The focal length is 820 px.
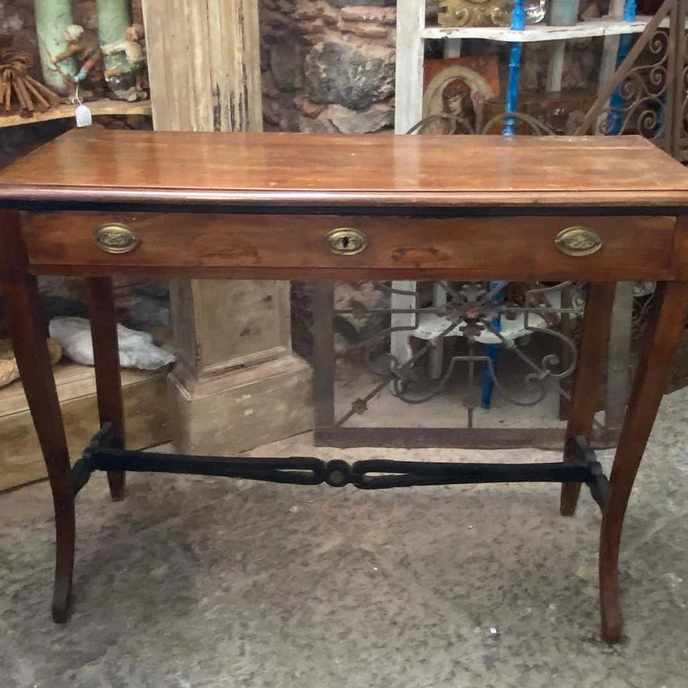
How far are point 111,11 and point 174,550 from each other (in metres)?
1.37

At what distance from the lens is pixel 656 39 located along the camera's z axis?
2495 mm

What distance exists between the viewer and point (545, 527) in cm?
214

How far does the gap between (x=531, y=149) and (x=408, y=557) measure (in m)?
1.02

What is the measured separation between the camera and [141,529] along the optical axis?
214 centimetres

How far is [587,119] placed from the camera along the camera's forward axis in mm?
2234

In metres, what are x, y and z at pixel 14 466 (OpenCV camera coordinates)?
(-0.89, 0.33, 2.25)

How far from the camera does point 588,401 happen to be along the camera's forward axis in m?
2.04

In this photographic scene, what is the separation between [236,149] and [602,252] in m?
0.76

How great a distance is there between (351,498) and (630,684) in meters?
0.86

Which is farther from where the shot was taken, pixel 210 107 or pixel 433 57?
pixel 433 57

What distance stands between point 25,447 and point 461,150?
142 centimetres

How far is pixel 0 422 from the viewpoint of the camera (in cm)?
218

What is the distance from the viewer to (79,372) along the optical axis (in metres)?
2.33

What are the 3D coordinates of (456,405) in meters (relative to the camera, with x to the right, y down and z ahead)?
(0.37, 0.20, 2.68)

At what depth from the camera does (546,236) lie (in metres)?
1.41

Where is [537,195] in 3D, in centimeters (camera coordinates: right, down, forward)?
(33, -25, 138)

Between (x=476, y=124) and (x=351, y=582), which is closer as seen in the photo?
(x=351, y=582)

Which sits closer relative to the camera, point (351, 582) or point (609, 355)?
point (351, 582)

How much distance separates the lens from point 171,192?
4.52ft

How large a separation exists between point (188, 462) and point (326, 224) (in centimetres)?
80
